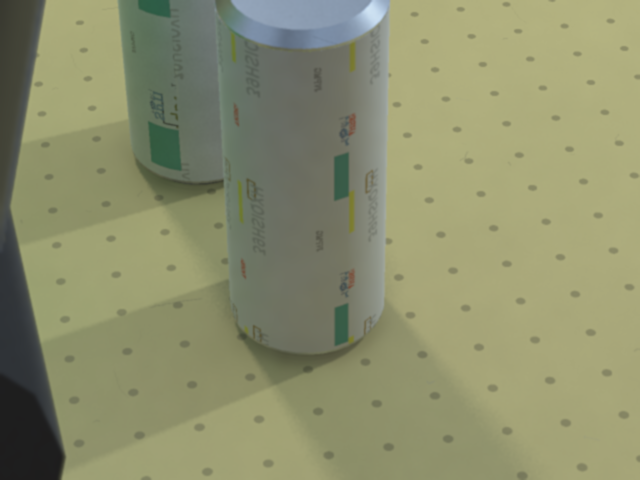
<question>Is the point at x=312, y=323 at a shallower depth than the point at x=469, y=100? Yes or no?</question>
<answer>Yes</answer>
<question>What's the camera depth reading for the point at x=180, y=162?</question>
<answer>71.5 centimetres</answer>
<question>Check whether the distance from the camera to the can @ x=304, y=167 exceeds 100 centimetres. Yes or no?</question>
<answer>No</answer>
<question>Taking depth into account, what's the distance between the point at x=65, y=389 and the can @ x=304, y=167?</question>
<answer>11.8 centimetres</answer>
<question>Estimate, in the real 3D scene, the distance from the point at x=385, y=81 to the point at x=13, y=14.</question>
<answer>28.5 centimetres</answer>
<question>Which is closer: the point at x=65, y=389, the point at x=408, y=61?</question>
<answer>The point at x=65, y=389</answer>
